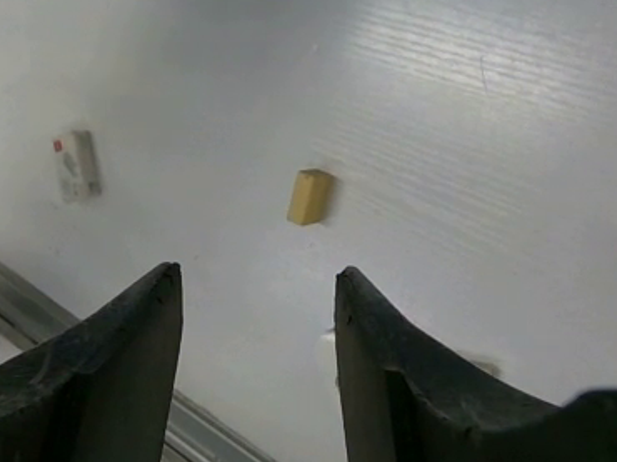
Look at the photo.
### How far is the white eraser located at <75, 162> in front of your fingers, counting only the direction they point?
27.5 cm

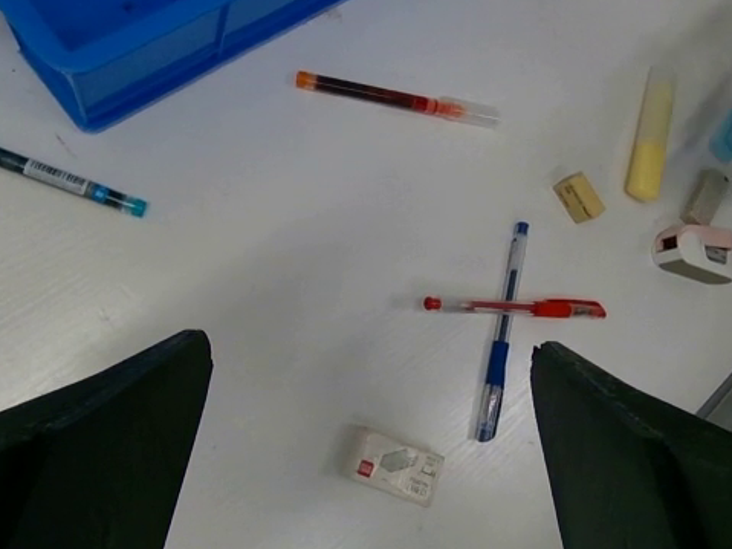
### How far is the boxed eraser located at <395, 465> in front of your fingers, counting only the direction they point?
5.8 cm

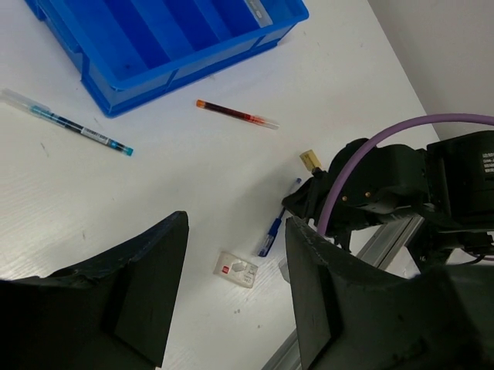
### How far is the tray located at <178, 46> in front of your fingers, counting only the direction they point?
35.0 cm

